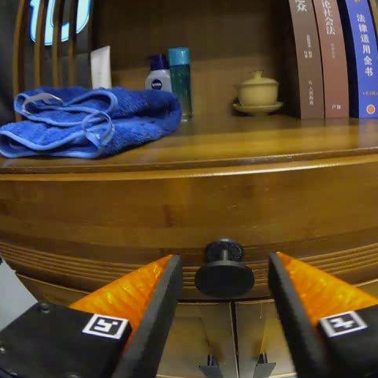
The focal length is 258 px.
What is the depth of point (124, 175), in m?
0.169
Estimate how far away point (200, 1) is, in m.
0.449
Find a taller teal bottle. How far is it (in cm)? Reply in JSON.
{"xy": [180, 79], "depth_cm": 41.6}
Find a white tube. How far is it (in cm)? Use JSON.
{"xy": [101, 67], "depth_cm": 40.7}
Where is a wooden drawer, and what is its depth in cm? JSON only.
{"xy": [227, 212], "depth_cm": 16.8}
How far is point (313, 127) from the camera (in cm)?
28.1
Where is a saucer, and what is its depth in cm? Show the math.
Pixel: (257, 111)
Edges: (236, 109), (279, 108)
Apparent size = sqrt((279 - 236)^2 + (109 - 108)^2) = 43 px
Actual size ≈ 7.0 cm
Depth = focal length * actual size / apparent size = 258 * 7.0 / 43 = 42.0 cm
